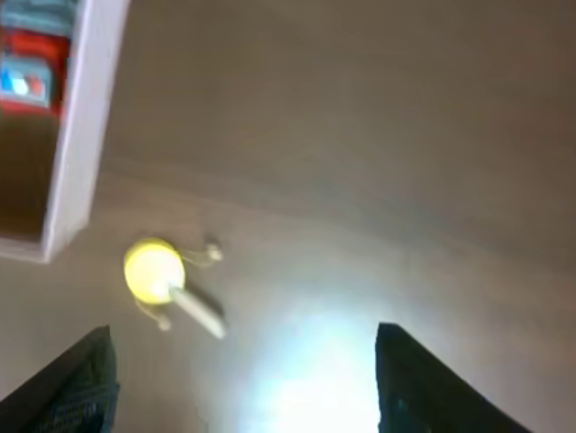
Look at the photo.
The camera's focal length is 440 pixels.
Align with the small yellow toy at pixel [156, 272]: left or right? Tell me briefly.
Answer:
Left, as far as I can tell.
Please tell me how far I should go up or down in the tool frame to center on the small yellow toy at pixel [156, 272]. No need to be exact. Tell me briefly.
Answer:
Move 15 cm down.
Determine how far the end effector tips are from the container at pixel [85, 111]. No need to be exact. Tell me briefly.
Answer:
roughly 23 cm
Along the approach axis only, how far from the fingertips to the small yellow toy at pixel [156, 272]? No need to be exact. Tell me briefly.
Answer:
I'd say 24 cm.
